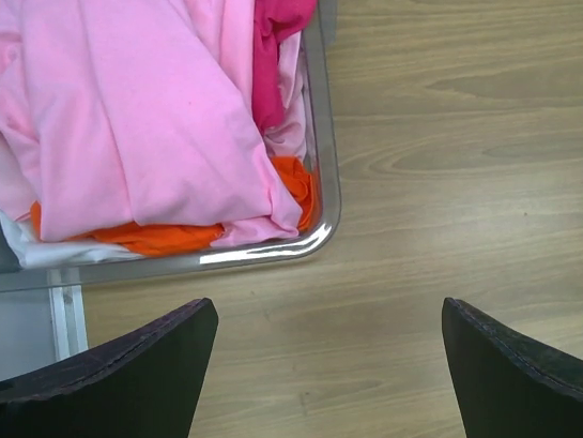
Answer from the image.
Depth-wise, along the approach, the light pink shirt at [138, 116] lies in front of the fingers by 17.8 cm.
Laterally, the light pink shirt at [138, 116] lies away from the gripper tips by 13.6 cm to the left.
